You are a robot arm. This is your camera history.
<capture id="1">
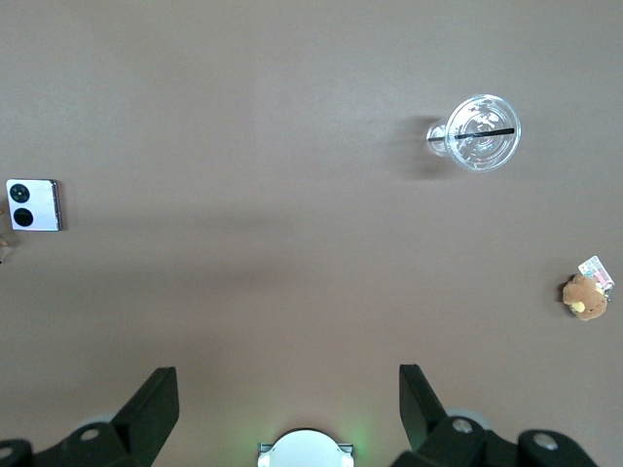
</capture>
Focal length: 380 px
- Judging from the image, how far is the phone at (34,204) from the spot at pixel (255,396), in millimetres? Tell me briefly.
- 511 millimeters or so.
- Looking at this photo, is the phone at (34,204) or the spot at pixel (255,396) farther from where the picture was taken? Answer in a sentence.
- The spot at pixel (255,396) lies farther out.
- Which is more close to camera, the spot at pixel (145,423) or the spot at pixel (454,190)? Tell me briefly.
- Looks like the spot at pixel (145,423).
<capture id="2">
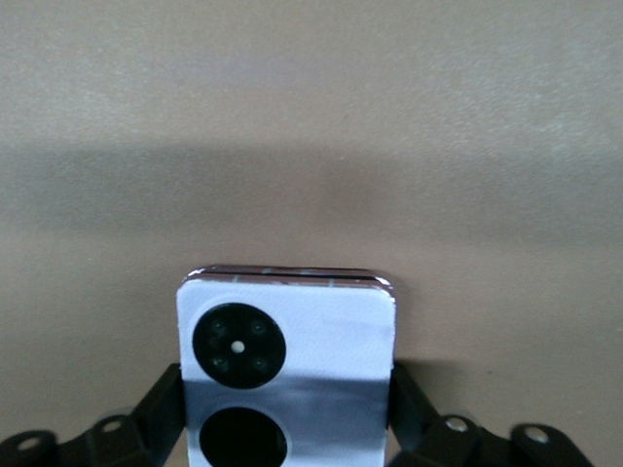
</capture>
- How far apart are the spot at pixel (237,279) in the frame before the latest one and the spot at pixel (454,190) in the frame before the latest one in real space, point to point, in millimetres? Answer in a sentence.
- It comes to 405 millimeters.
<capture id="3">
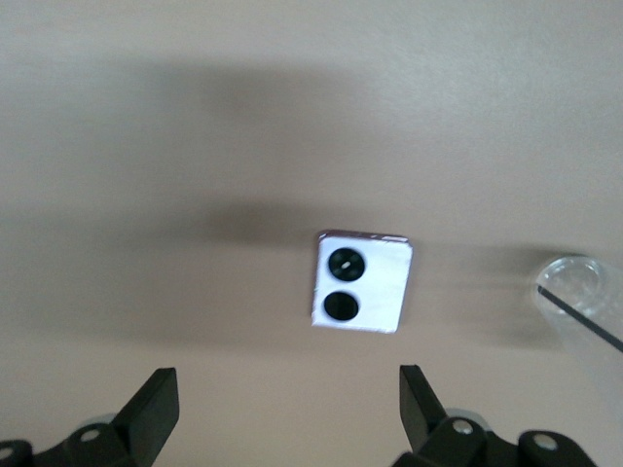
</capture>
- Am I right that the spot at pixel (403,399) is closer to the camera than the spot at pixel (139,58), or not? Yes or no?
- Yes.
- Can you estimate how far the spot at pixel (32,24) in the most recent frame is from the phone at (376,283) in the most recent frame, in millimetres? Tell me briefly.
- Just about 322 millimeters.
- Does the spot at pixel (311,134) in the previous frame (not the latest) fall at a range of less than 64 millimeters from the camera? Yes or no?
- No.
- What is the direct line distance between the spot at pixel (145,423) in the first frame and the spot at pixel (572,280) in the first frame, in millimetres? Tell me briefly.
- 747 millimeters
